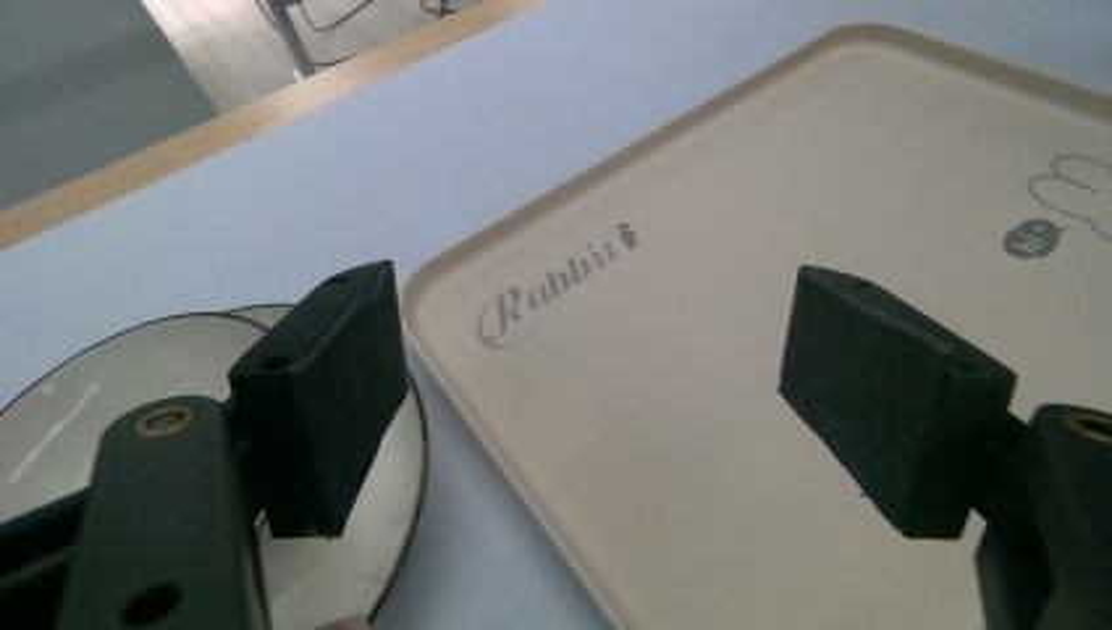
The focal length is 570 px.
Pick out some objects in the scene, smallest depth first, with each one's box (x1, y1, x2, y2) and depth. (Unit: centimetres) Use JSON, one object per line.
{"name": "white plate", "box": [0, 304, 427, 630], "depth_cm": 19.7}
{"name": "beige rectangular tray", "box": [404, 26, 1112, 630], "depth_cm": 26.3}

